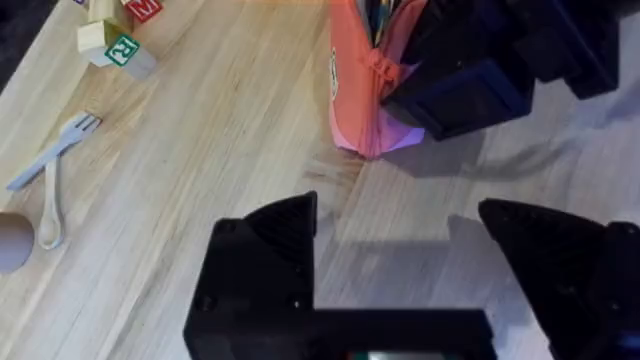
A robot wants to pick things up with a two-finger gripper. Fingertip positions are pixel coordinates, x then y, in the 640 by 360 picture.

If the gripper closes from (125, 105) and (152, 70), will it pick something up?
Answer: No

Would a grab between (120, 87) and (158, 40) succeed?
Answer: Yes

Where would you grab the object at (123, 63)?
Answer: [[125, 80], [150, 46]]

